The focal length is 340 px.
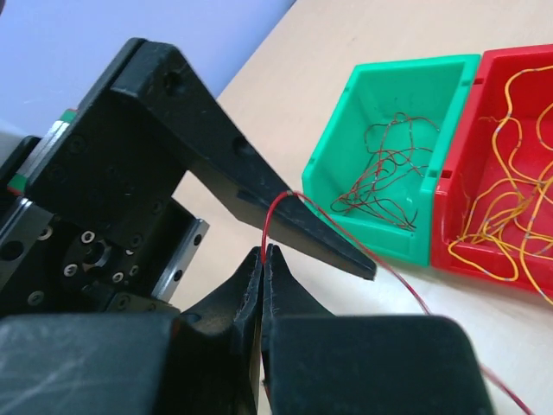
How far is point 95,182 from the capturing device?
0.108 m

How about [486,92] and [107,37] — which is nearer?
[486,92]

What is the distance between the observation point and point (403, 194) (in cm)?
34.0

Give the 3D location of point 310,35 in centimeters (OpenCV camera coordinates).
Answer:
(5.6, -29.9, 58.3)

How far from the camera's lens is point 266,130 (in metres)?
0.518

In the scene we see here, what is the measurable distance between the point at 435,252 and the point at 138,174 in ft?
0.734

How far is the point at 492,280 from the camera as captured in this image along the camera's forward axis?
23.9 centimetres

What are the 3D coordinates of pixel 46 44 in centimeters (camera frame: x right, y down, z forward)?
(-34.8, -24.8, 50.7)

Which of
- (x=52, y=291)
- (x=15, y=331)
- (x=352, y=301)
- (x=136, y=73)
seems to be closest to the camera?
(x=15, y=331)

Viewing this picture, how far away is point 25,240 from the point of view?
0.332 ft

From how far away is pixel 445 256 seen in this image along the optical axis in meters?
0.255

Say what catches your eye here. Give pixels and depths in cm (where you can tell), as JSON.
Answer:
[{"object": "hair-thin red wire", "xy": [278, 199]}, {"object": "green plastic bin", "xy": [333, 139], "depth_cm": 33.3}]

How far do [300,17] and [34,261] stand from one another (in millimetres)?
651

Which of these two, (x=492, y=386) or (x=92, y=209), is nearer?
(x=92, y=209)

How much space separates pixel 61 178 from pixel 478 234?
270mm

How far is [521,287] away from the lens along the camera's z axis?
228 millimetres

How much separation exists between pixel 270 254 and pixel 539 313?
0.228 metres

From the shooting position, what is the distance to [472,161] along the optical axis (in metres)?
0.271
